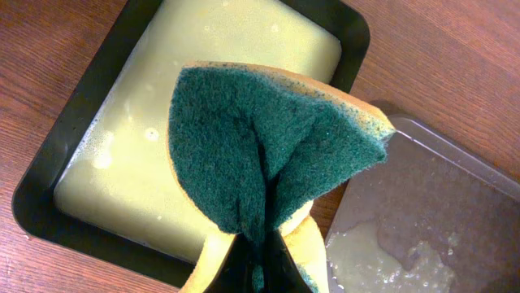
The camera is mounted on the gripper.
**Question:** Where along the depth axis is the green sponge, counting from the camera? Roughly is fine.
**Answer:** 9 cm.

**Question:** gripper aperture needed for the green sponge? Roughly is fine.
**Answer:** 5 cm.

